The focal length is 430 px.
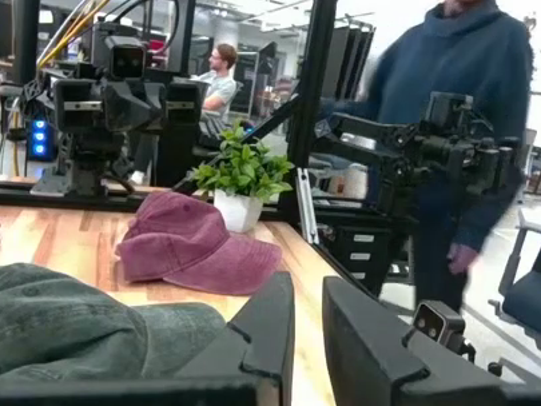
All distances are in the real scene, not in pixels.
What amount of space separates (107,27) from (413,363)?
0.634 m

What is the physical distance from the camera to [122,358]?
0.316 metres

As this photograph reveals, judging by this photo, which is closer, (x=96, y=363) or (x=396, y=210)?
(x=96, y=363)

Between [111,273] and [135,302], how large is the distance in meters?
0.073

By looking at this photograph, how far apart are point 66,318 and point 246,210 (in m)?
0.420

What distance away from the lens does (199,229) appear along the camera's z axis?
0.595 meters

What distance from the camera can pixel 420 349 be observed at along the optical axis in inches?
2.63

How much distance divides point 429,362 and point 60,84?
58.2 centimetres

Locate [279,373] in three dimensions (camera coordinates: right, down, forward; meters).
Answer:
(0.001, 0.024, 0.060)

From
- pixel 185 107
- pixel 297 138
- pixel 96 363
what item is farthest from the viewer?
pixel 297 138

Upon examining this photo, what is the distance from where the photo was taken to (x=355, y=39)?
11.470ft

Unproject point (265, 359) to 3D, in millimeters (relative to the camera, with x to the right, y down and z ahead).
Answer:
(-1, 23, 63)

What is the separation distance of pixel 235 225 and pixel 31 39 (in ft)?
2.018

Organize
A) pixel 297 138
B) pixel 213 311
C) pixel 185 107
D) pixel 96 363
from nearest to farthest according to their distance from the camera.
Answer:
1. pixel 96 363
2. pixel 213 311
3. pixel 185 107
4. pixel 297 138

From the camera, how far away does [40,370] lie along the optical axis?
0.948 feet

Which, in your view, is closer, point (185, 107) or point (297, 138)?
point (185, 107)

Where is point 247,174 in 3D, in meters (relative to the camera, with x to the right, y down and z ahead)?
(-0.036, -0.046, 0.697)

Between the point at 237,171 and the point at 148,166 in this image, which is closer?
the point at 237,171

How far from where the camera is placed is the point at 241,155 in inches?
28.09

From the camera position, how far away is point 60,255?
1.822ft

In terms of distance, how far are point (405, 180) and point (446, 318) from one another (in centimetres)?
44.7

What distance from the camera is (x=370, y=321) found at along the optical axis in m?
0.078

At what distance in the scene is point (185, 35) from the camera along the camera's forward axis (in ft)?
3.590
